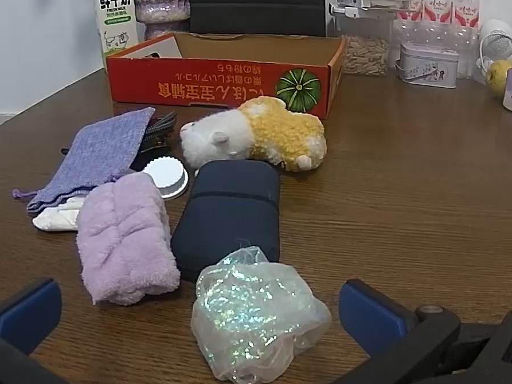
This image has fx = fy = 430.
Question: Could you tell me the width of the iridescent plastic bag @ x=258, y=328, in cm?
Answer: 6.0 centimeters.

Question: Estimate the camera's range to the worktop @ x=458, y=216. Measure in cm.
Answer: 31.3 centimeters.

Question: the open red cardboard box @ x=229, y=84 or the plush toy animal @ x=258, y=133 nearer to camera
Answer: The plush toy animal.

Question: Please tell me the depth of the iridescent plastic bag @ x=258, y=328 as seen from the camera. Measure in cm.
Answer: 17.6 centimeters.

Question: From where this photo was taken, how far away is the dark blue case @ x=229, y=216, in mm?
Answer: 289 millimeters.

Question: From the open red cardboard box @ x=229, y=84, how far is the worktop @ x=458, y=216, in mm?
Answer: 330 millimeters.

